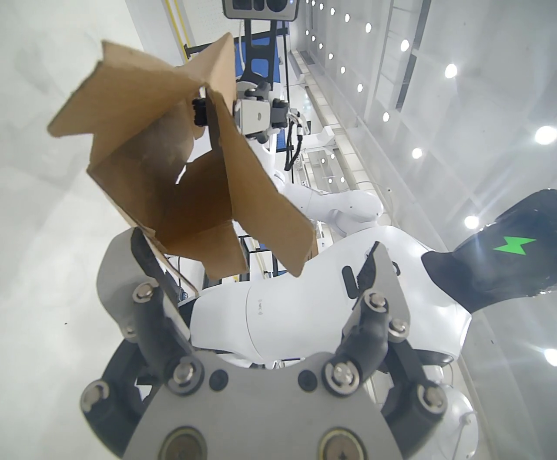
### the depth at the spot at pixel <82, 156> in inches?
11.3

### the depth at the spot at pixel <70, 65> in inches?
10.4

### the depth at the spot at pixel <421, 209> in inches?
163.9

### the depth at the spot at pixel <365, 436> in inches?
1.8

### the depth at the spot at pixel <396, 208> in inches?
185.8

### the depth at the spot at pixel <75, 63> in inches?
10.7

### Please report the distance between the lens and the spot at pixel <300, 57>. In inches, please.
245.0

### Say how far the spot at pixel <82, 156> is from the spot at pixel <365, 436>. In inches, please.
16.1

